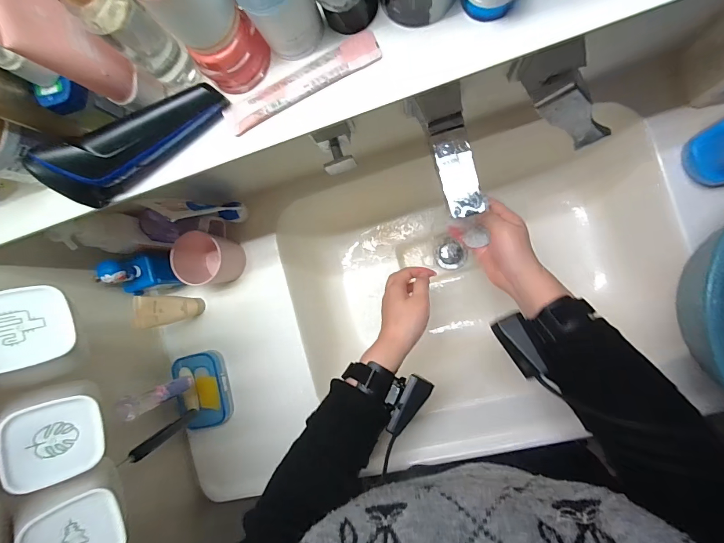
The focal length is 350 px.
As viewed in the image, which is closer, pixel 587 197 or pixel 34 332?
pixel 34 332

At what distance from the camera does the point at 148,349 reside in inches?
21.07

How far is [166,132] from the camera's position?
28.3cm

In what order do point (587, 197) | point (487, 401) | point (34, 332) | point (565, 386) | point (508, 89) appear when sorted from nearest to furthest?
point (34, 332) → point (565, 386) → point (508, 89) → point (487, 401) → point (587, 197)

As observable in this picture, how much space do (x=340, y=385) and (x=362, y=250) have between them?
1.100ft

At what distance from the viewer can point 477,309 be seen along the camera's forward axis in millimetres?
651

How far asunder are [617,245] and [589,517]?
1.508ft

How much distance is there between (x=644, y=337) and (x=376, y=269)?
431 millimetres

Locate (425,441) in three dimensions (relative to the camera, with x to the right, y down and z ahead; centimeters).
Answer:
(9.3, 24.8, 51.3)

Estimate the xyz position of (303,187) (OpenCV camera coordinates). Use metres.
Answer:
(-0.103, -0.147, 0.616)

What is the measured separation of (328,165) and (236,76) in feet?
0.479

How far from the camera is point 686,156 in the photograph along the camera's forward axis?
0.437m

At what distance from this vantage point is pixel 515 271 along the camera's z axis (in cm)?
40.1

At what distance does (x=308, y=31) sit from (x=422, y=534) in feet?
1.185

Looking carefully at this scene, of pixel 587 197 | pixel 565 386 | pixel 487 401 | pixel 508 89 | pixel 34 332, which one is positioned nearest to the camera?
pixel 34 332

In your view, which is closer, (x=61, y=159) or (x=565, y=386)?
(x=61, y=159)

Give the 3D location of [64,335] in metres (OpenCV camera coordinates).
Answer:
(-0.225, 0.049, 0.266)

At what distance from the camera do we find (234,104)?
0.285m

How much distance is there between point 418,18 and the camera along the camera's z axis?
0.824ft

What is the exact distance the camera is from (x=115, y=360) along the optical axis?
19.21 inches

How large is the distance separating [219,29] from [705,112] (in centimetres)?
56.6

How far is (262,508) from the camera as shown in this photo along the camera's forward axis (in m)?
0.341

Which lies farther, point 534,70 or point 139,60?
point 534,70
